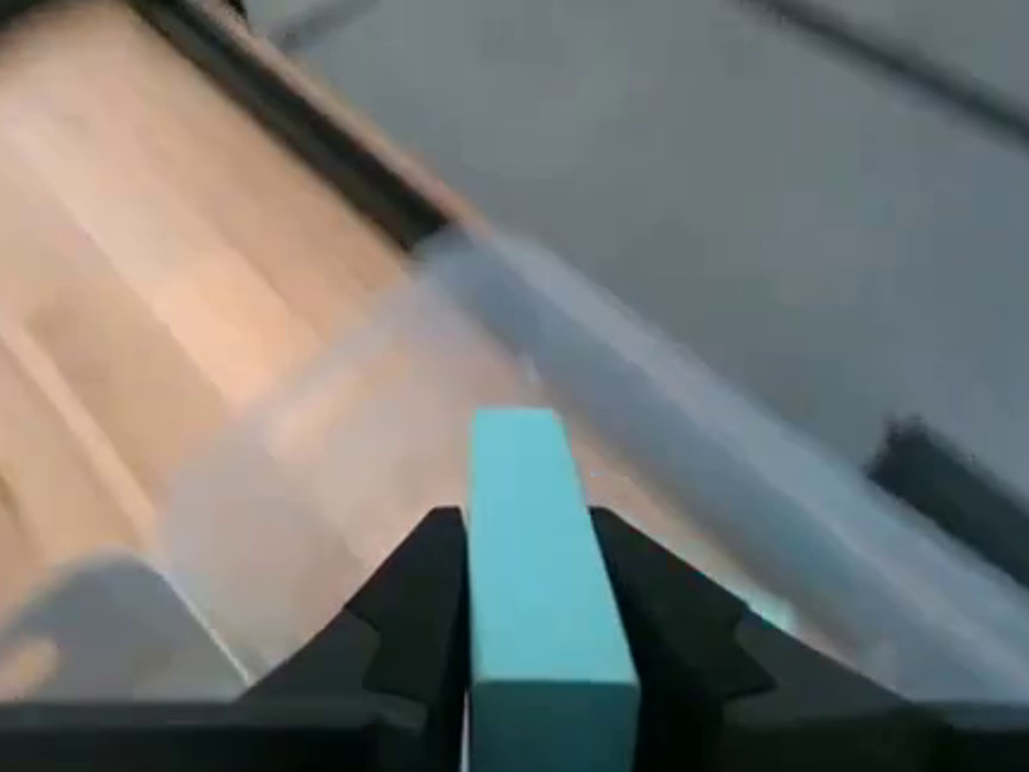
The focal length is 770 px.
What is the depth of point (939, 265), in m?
1.254
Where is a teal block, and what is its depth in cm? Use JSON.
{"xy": [541, 594], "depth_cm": 7.8}
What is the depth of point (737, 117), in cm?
143.5
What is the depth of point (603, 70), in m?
1.522
